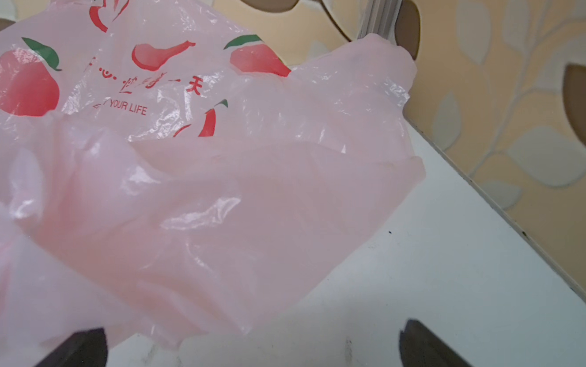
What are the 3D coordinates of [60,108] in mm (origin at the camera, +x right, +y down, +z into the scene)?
(-194, -58, 218)

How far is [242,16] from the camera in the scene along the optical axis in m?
0.422

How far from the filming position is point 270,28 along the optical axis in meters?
0.445

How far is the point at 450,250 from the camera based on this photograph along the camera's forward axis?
0.251 meters

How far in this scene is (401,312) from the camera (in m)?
0.210

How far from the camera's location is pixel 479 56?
335 millimetres

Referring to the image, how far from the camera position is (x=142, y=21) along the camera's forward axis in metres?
0.245

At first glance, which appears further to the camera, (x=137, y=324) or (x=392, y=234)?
(x=392, y=234)

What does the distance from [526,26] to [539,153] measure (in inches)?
4.20

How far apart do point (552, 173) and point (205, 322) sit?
12.16 inches

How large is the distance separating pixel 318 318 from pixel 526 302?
0.143 meters

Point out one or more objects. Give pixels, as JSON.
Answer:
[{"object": "pink plastic bag", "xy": [140, 166]}]

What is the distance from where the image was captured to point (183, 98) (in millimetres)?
233

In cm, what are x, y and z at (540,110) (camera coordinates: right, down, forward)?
(21.3, -6.1, 29.2)

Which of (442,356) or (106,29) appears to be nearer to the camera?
(442,356)

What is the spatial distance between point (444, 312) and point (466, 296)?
2.3cm

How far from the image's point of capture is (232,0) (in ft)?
1.330

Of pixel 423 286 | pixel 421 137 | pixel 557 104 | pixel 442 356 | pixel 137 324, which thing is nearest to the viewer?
pixel 442 356
